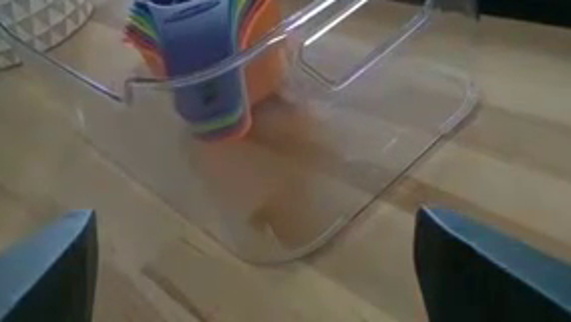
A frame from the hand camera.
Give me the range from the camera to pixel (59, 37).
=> 526 mm
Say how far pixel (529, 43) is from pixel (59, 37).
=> 364 mm
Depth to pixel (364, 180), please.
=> 308 mm
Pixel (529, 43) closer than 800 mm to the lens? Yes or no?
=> Yes
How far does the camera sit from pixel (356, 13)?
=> 259 mm
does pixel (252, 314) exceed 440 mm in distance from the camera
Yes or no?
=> No
